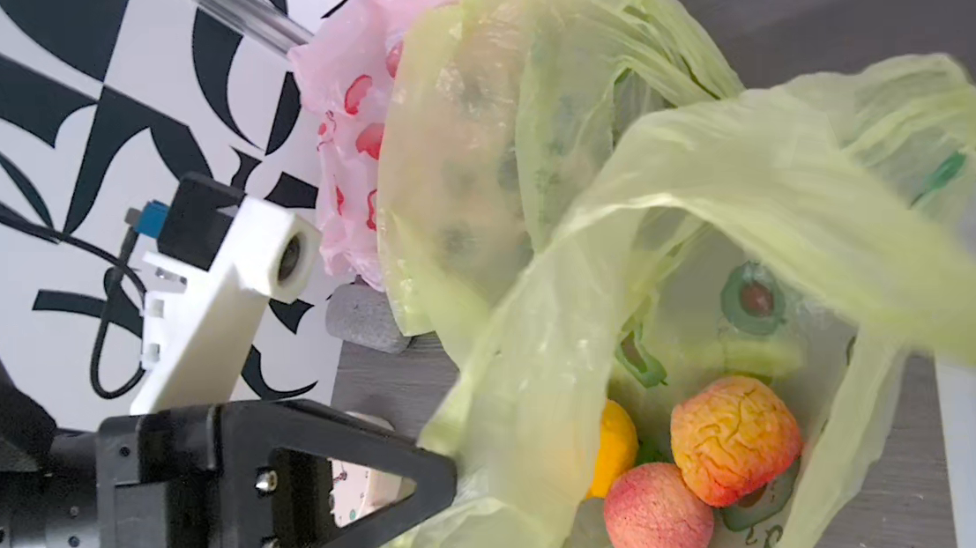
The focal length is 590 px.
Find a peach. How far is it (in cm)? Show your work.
Position in the image: (733, 423)
Edges: (680, 471), (784, 404)
Apparent span = √((784 − 680)² + (471 − 404)²) = 124 px
Physical span ≈ 6.4 cm
Depth = focal length × physical span / apparent span = 590 × 6.4 / 124 = 30.5 cm
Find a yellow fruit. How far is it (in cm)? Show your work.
Position in the image: (615, 455)
Edges: (609, 490), (624, 410)
Apparent span = √((624 − 609)² + (490 − 410)²) = 81 px
Physical span ≈ 5.1 cm
Depth = focal length × physical span / apparent span = 590 × 5.1 / 81 = 37.1 cm
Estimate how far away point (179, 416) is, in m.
0.19
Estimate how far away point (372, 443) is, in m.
0.21
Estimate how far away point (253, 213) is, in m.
0.22
